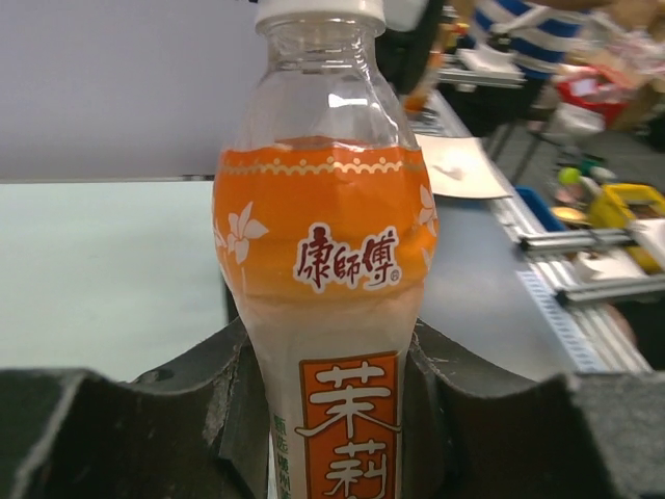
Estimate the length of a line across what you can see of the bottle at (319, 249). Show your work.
Real size ≈ 5.1 cm
Opposite edges: (217, 249), (433, 249)
Apparent size = 433 − 217 = 216 px
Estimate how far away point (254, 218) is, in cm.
8.6
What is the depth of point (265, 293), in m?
0.088
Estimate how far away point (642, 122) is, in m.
3.061
